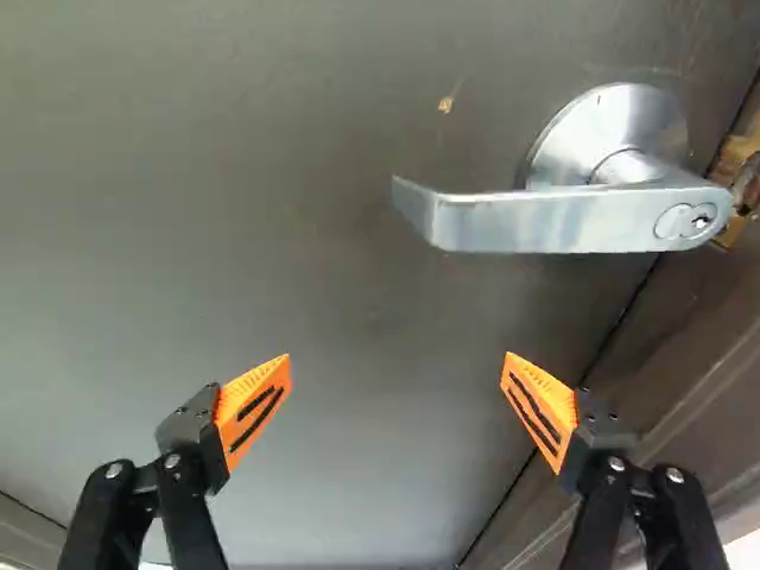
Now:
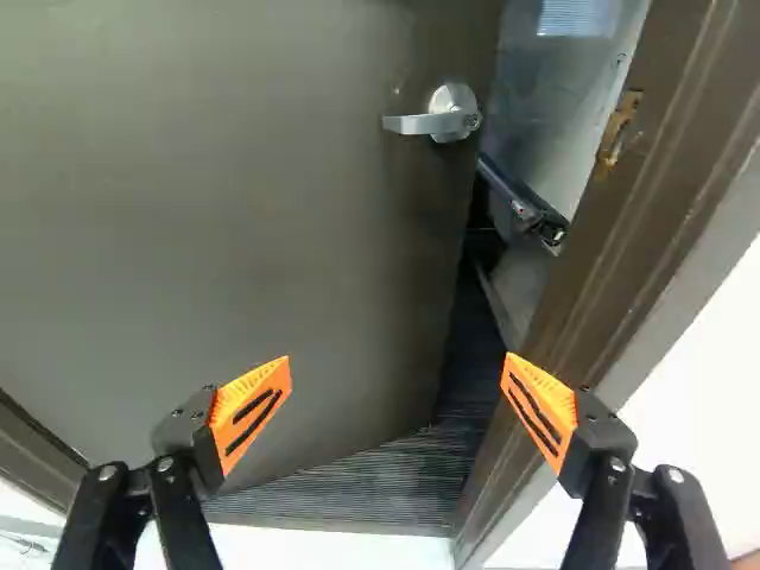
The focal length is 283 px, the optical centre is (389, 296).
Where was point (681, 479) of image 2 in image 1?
on the gripper
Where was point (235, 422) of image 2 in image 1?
on the gripper
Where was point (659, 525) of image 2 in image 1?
on the gripper
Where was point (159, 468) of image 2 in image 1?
on the gripper
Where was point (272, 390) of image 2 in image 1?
on the gripper
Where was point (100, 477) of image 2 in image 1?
on the gripper
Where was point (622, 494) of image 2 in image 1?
on the gripper
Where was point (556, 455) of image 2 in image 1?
on the gripper
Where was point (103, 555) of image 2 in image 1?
on the gripper
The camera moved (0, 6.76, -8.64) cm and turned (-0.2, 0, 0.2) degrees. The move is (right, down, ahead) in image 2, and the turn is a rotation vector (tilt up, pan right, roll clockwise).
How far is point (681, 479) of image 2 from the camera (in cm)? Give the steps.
In image 1: it moves with the camera, so can't triangulate
Depth ≈ 9.4 cm
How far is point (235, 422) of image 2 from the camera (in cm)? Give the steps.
In image 1: it moves with the camera, so can't triangulate
Depth ≈ 12.8 cm
